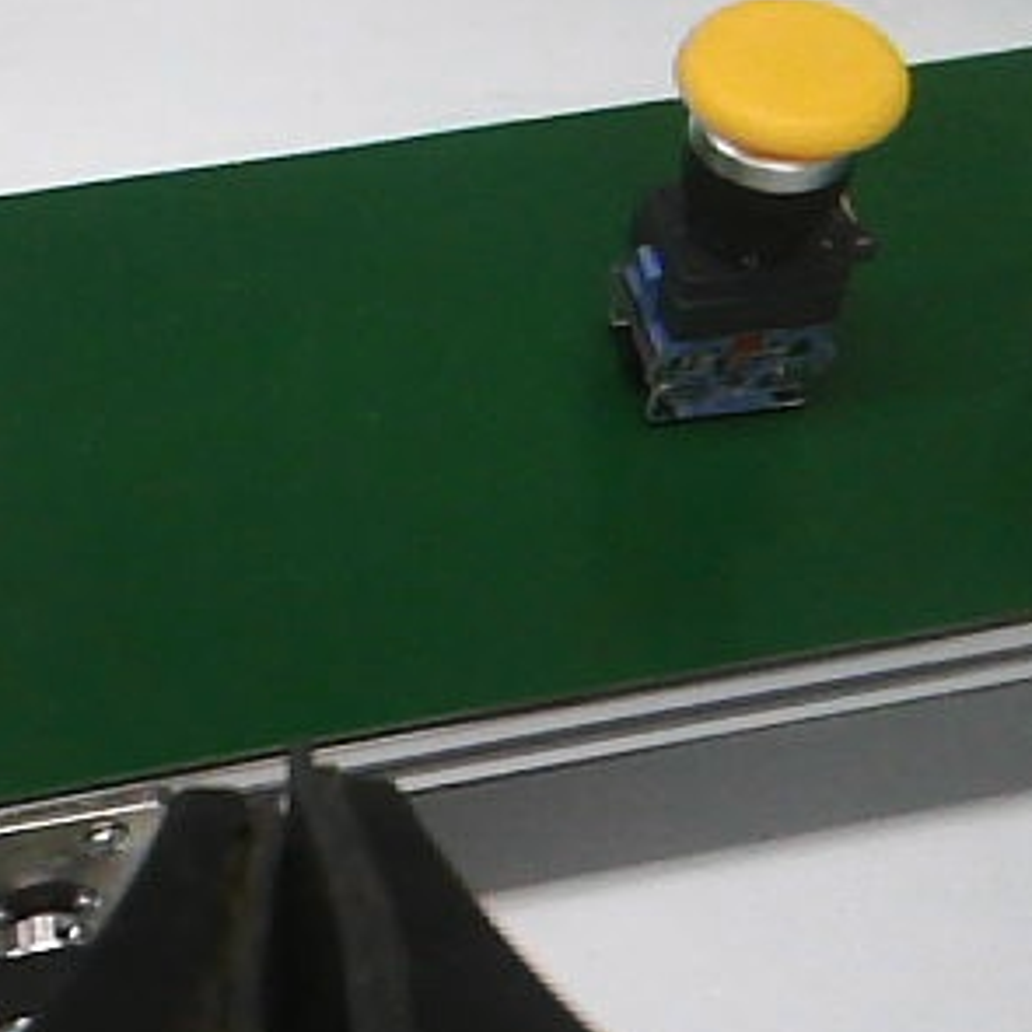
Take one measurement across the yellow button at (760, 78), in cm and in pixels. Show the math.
Actual span ≈ 3.6 cm
Endpoints: (680, 78), (907, 78)
Apparent span = 907 − 680 = 227 px
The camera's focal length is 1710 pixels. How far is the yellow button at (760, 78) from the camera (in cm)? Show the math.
Distance = focal length × actual span ÷ apparent span = 1710 × 3.6 ÷ 227 = 27.1 cm
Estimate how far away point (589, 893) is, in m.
0.350
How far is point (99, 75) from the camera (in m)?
0.510
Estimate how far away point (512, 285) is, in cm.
35.9
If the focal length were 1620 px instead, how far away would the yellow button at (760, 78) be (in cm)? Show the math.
Distance = focal length × actual span ÷ apparent span = 1620 × 3.6 ÷ 227 = 25.7 cm
